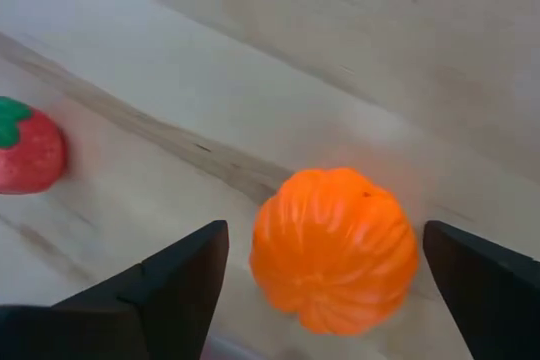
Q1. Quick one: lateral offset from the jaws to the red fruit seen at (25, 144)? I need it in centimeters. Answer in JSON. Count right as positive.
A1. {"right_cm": -13.1}

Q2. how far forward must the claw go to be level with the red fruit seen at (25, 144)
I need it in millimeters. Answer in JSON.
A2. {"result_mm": 39}

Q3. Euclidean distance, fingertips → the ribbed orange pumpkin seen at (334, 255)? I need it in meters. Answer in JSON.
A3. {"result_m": 0.020}

